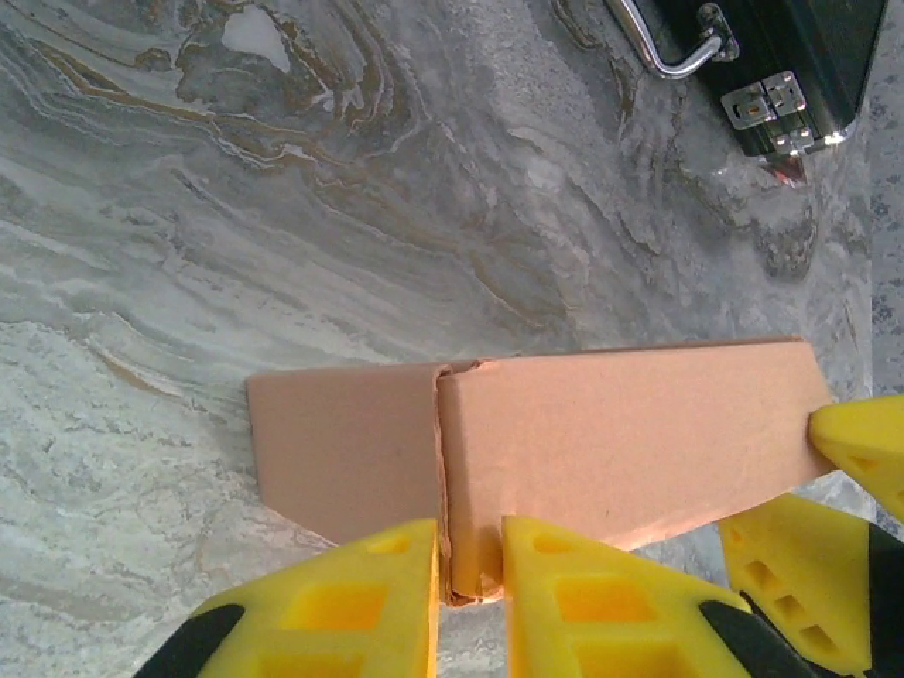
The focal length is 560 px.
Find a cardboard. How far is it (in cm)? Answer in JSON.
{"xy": [629, 448], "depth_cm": 11.6}
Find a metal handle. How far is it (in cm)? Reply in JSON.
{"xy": [632, 21], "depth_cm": 28.9}
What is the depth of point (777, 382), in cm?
15.8
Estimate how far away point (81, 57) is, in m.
0.147
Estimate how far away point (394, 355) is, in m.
0.203
